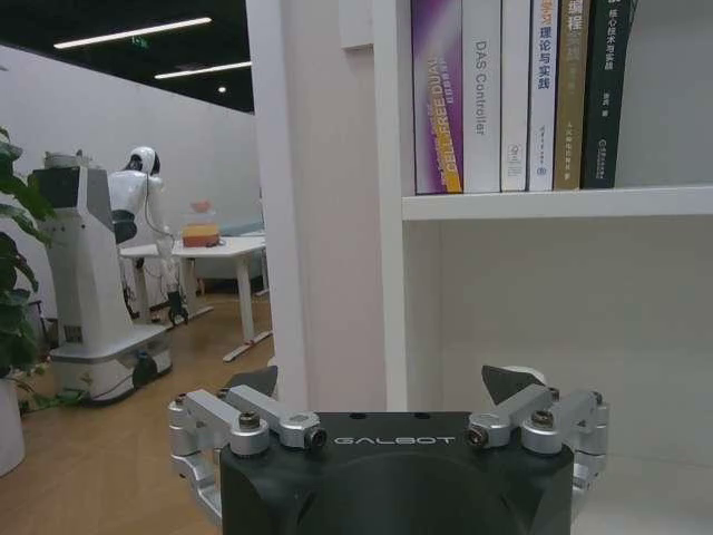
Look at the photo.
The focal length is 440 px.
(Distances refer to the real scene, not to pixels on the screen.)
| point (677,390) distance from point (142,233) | 139 inches |
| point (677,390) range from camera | 21 inches |
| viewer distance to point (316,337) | 26 inches |
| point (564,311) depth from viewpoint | 22 inches |
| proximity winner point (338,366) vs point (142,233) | point (338,366) |
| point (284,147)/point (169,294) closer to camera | point (284,147) |
